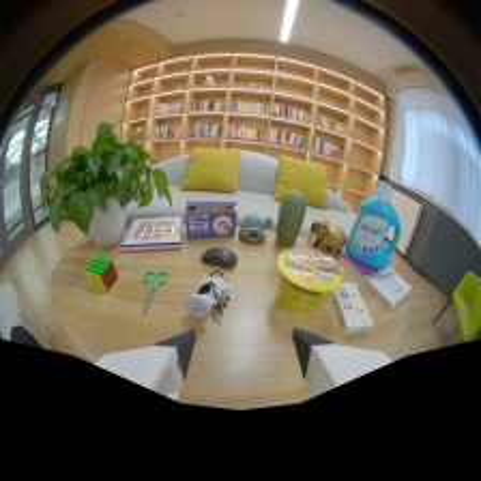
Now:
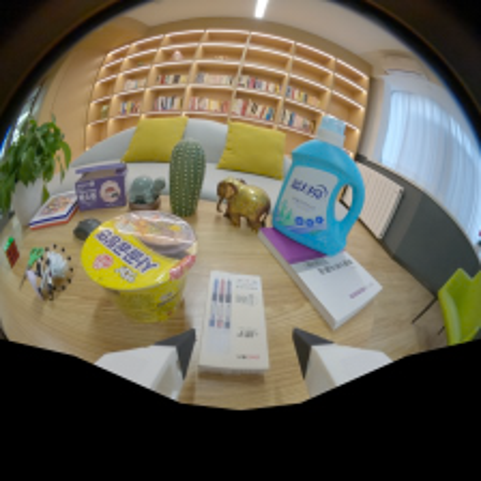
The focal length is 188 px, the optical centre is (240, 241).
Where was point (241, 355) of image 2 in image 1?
[361, 320]
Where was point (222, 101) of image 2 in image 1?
[258, 130]
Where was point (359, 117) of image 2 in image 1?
[380, 138]
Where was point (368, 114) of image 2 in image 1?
[387, 136]
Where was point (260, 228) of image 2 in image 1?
[340, 254]
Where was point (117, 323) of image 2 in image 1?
[288, 319]
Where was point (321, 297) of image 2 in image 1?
[382, 293]
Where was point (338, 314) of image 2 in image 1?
[392, 301]
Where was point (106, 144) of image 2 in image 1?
hidden
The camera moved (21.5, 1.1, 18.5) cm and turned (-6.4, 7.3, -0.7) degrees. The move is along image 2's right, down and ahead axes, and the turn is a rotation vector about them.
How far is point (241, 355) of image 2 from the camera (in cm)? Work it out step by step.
In image 1: (361, 320)
Lens distortion: too large to triangulate
Depth ≈ 17.6 cm
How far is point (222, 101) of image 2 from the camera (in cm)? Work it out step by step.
In image 1: (258, 130)
Lens distortion: too large to triangulate
Depth ≈ 187.4 cm
